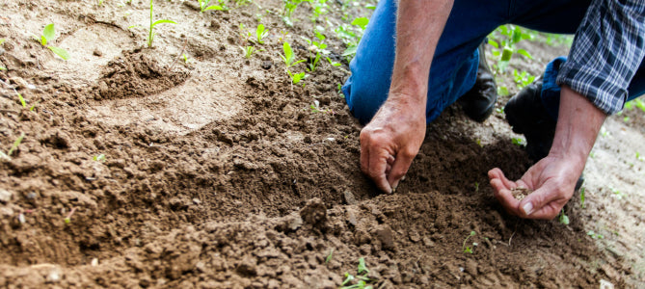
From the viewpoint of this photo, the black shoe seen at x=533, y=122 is seventy-nine centimetres away.
